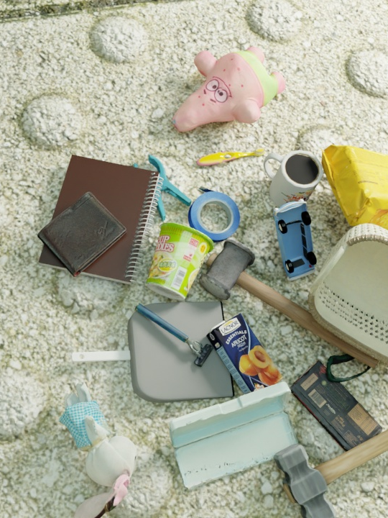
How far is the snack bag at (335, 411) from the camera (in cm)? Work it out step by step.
Edge pixels: (304, 373), (366, 440)
Real span ≈ 15.0 cm
Apparent span = √((366 - 304)² + (440 - 373)²) = 91 px
Focal length ≈ 660 px
Depth = focal length · real span / apparent span = 660 · 15.0 / 91 = 108.8 cm
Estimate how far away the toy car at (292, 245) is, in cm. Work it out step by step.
Edge pixels: (289, 202), (301, 277)
Real span ≈ 13.0 cm
Apparent span = √((301 - 289)² + (277 - 202)²) = 76 px
Depth = focal length · real span / apparent span = 660 · 13.0 / 76 = 112.9 cm
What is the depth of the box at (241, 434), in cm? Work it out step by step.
Edge pixels: (175, 456), (288, 417)
Real span ≈ 18.6 cm
Apparent span = √((288 - 175)² + (456 - 417)²) = 120 px
Depth = focal length · real span / apparent span = 660 · 18.6 / 120 = 102.3 cm
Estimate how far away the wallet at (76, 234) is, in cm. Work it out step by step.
Edge pixels: (56, 256), (107, 209)
Real span ≈ 11.8 cm
Apparent span = √((107 - 56)² + (256 - 209)²) = 69 px
Depth = focal length · real span / apparent span = 660 · 11.8 / 69 = 112.9 cm
